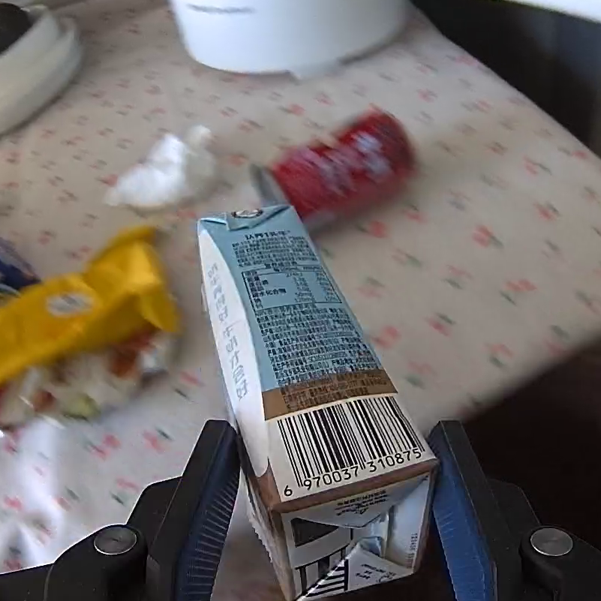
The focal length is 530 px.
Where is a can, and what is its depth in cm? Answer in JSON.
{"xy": [360, 163], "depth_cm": 29.2}
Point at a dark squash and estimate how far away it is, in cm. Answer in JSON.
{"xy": [1, 25], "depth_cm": 43.2}
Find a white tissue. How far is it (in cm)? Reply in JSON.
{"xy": [176, 173], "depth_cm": 33.9}
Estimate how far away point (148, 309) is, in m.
0.262
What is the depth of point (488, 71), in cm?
40.6
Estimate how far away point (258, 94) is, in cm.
42.5
